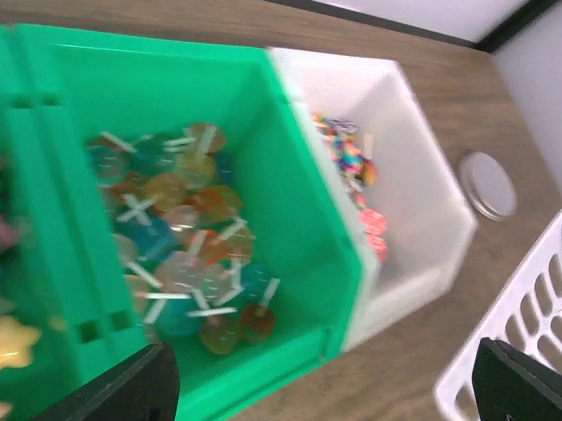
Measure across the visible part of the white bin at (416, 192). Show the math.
Real size ≈ 18.5 cm
Edge pixels: (353, 57), (416, 308)
Size in the image = √((416 − 353)² + (308 − 57)²) = 259 px
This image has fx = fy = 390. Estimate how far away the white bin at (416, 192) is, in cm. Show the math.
Distance = focal length × real size ÷ size in the image = 390 × 18.5 ÷ 259 = 27.9 cm
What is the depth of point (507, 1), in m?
0.60
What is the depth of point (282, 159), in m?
0.22
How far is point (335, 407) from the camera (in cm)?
25.5
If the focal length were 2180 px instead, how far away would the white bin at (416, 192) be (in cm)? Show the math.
Distance = focal length × real size ÷ size in the image = 2180 × 18.5 ÷ 259 = 155.7 cm
